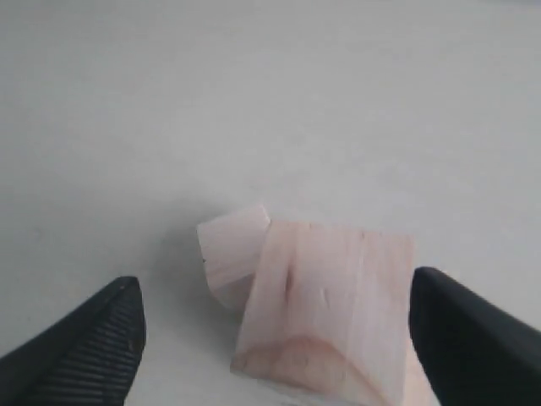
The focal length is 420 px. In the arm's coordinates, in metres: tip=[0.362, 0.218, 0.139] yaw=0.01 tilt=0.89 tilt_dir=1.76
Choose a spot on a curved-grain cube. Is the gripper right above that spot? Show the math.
Curved-grain cube: at (326, 305)
Where the gripper would land: (291, 326)
Offset right in the image ≈ 0.013 m
Offset up in the image ≈ 0.007 m
Image right, in the arm's axes = (cos(yaw), sin(yaw)) = (cos(0.01), sin(0.01)) = (1.000, 0.010)
Image up, in the arm's axes = (-sin(yaw), cos(yaw)) = (-0.010, 1.000)
Move = offset right × image right + offset up × image up = 0.013 × (1.000, 0.010) + 0.007 × (-0.010, 1.000) = (0.013, 0.007) m
Goal = tip + move = (0.362, 0.218) + (0.013, 0.007) = (0.375, 0.225) m
Length of the move = √(0.013² + 0.007²) = 0.015 m
Lined up (within 0.02 m)? 0.015 < 0.02, so yes
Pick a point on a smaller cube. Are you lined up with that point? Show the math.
Smaller cube: at (230, 249)
Where the gripper would land: (291, 326)
Offset right in the image ≈ -0.052 m
Offset up in the image ≈ 0.067 m
Image right, in the arm's axes = (cos(yaw), sin(yaw)) = (cos(0.01), sin(0.01)) = (1.000, 0.010)
Image up, in the arm's axes = (-sin(yaw), cos(yaw)) = (-0.010, 1.000)
Move = offset right × image right + offset up × image up = -0.052 × (1.000, 0.010) + 0.067 × (-0.010, 1.000) = (-0.053, 0.066) m
Goal = tip + move = (0.362, 0.218) + (-0.053, 0.066) = (0.309, 0.284) m
Length of the move = √((-0.053)² + 0.066²) = 0.085 m
Lined up (within 0.02 m)? 0.085 ≥ 0.02, so no
